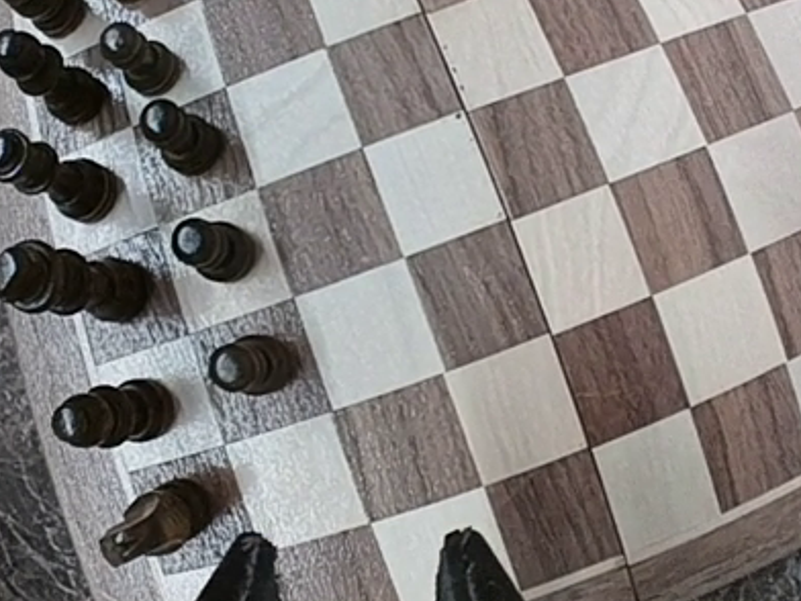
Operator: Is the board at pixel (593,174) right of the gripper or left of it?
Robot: Right.
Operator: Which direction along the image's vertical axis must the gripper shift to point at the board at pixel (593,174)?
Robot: Should be up.
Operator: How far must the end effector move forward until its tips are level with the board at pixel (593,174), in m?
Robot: Roughly 0.097 m ahead of the tips.
